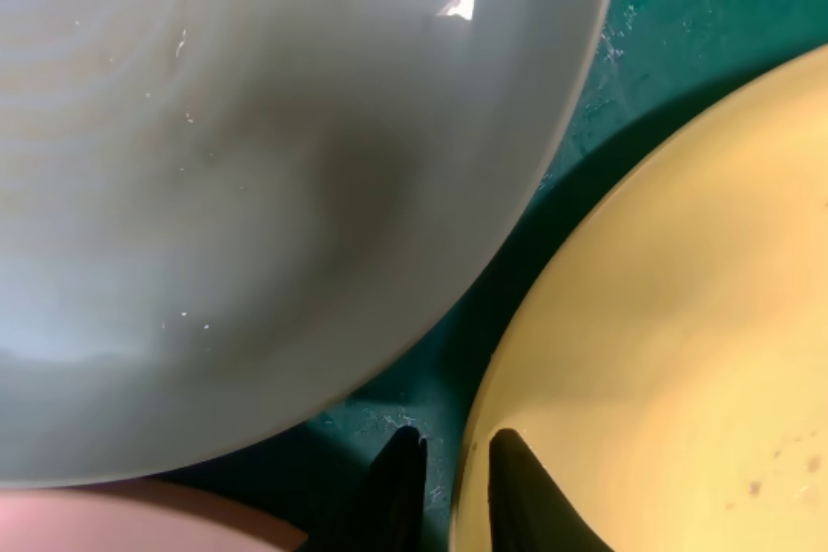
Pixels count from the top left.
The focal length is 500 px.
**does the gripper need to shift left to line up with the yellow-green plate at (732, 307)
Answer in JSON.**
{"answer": false}

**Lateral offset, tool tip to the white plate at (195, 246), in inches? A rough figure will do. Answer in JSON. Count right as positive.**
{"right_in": -2}

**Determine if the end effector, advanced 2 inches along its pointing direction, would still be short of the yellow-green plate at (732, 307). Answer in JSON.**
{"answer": false}

